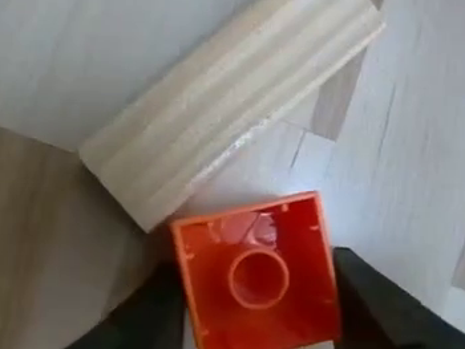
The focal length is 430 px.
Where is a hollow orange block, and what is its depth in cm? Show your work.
Position in the image: (255, 262)
Edges: (187, 296), (331, 265)
Size in pixels = sqrt((331 - 187)**2 + (296 - 265)**2) = 147 px
Physical size ~ 3.0 cm
Depth = focal length * physical size / size in pixels = 430 * 3.0 / 147 = 8.8 cm
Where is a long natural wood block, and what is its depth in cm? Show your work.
Position in the image: (290, 40)
Edges: (198, 48), (266, 127)
Size in pixels = sqrt((266 - 198)**2 + (127 - 48)**2) = 104 px
Physical size ~ 2.1 cm
Depth = focal length * physical size / size in pixels = 430 * 2.1 / 104 = 8.7 cm
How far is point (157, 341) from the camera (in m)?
0.07
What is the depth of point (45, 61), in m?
0.10
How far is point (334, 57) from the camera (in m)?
0.09
